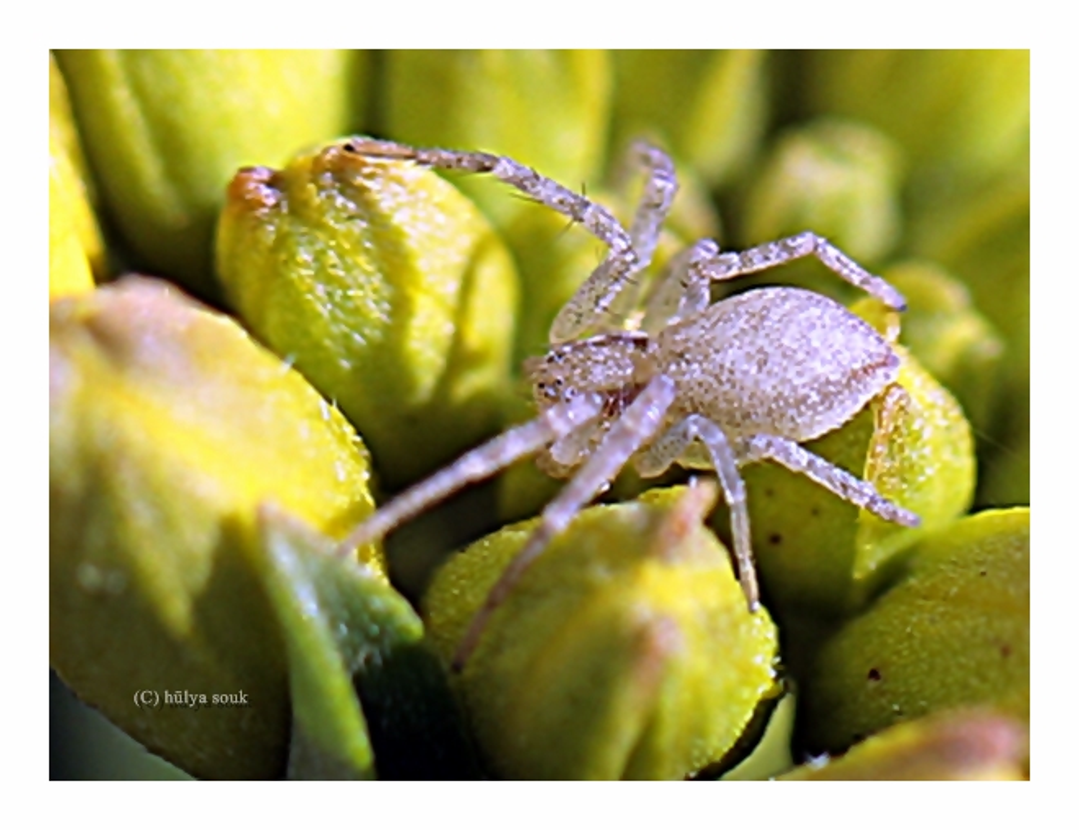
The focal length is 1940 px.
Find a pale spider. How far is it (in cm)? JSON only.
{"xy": [669, 370], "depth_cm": 3.5}
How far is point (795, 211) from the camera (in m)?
0.035
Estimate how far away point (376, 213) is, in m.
0.029
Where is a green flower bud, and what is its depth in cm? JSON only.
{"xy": [182, 518], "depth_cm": 2.6}
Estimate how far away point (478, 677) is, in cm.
2.7
